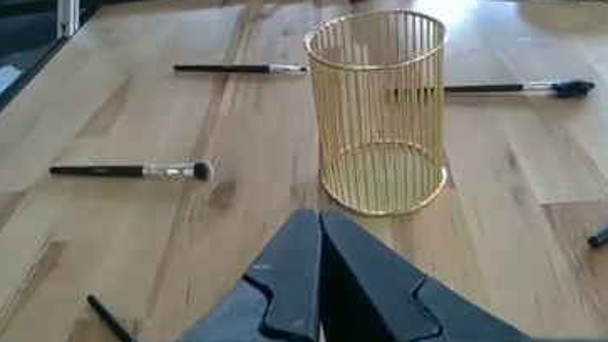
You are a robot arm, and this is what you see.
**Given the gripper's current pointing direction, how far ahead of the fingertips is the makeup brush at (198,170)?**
around 26.4 centimeters

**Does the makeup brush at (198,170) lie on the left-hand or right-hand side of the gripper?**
left

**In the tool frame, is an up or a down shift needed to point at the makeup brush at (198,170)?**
down

